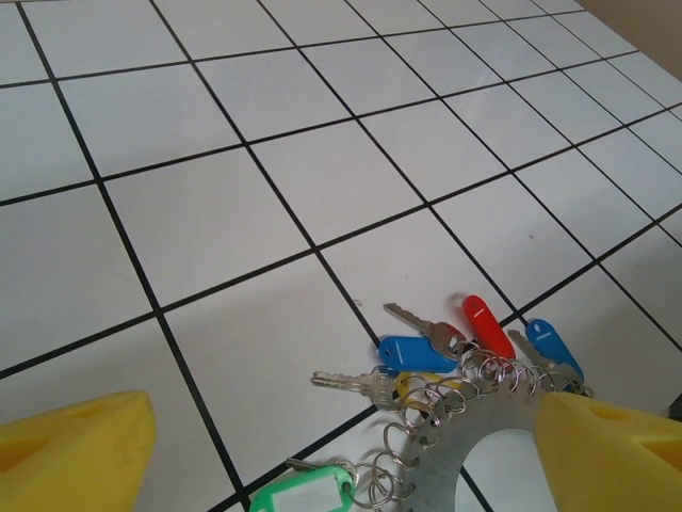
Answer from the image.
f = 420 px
Report the horizontal and vertical correction that brings the gripper in line with the green-tagged key @ (323, 490). Tell me briefly.
The offset is 0.9 centimeters left and 11.0 centimeters down.
What distance is the silver key @ (377, 384) from the robot's fingertips? Tell me briefly.
That's about 14.1 centimeters.
Must the end effector translate rightward to align with the blue tag @ (401, 352)? Return a boolean.
true
In the approach direction, what's the distance between the fingertips and the green-tagged key @ (323, 490)? Tell me briefly.
Looks like 5.7 centimeters.
Is the blue tag @ (401, 352) beyond where the jaws end up after a 30 centimeters advance along their pointing direction? Return a boolean.
false
